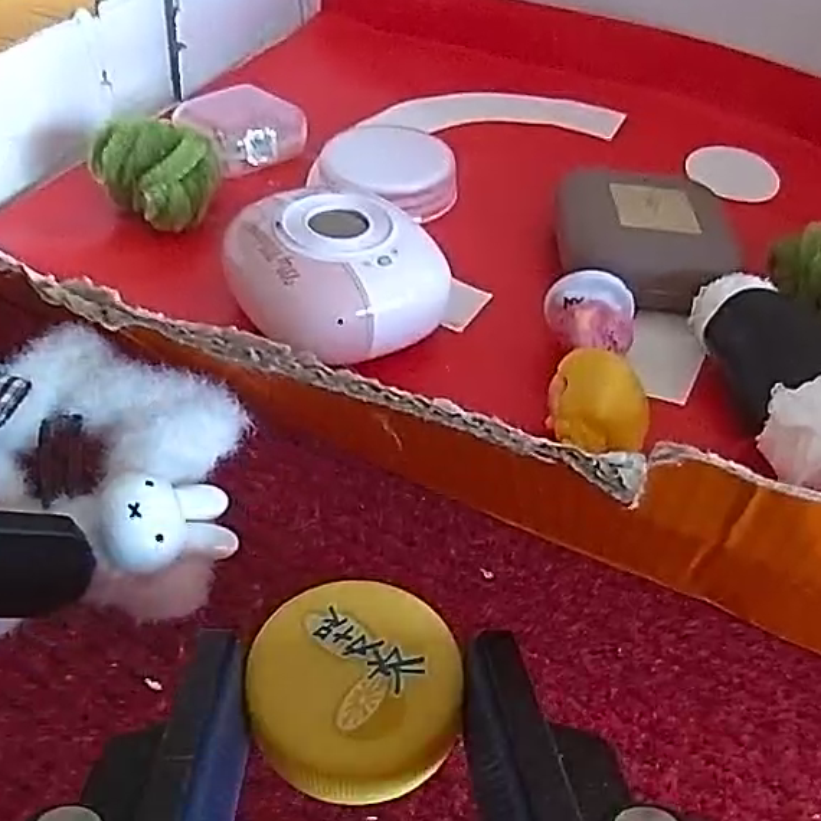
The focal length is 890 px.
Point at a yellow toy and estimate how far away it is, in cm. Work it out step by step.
Pixel: (599, 406)
Endpoints: (549, 400), (647, 400)
Apparent size = 647 - 549 = 98 px
True size ≈ 2.0 cm
Depth = focal length · true size / apparent size = 890 · 2.0 / 98 = 18.2 cm
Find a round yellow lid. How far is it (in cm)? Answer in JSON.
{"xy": [352, 673], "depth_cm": 10.8}
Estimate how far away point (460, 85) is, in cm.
27.8
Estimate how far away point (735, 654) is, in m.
0.142
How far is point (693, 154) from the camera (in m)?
0.251
